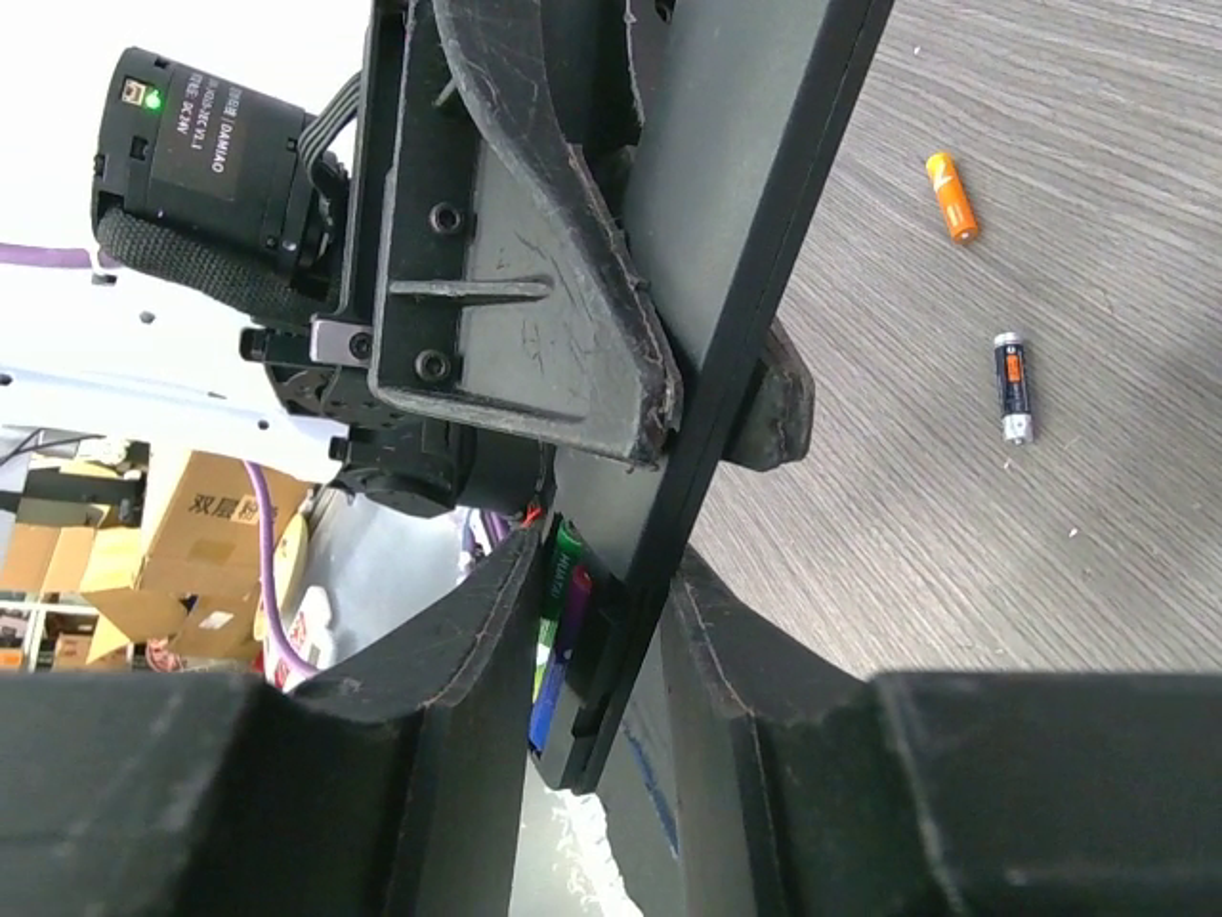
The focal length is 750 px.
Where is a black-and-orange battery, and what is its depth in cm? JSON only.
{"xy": [1007, 344], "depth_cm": 28.0}
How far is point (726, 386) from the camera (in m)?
0.101
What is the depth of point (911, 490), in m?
0.308
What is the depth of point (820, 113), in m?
0.085
